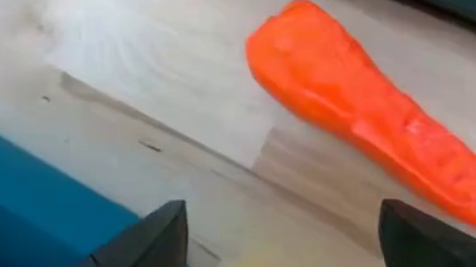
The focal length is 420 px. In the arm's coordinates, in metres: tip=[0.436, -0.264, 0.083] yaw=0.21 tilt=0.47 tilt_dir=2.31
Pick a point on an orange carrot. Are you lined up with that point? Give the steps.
Orange carrot: at (381, 120)
Going straight down, the gripper lands at: (311, 196)
Offset right in the image ≈ 0.029 m
Offset up in the image ≈ 0.032 m
Image right, in the arm's axes = (cos(yaw), sin(yaw)) = (cos(0.21), sin(0.21)) = (0.978, 0.208)
Image up, in the arm's axes = (-sin(yaw), cos(yaw)) = (-0.208, 0.978)
Move = offset right × image right + offset up × image up = 0.029 × (0.978, 0.208) + 0.032 × (-0.208, 0.978) = (0.022, 0.037) m
Goal = tip + move = (0.436, -0.264) + (0.022, 0.037) = (0.458, -0.227) m
Length of the move = √(0.022² + 0.037²) = 0.043 m
Lined up (within 0.02 m)? 0.043 ≥ 0.02, so no
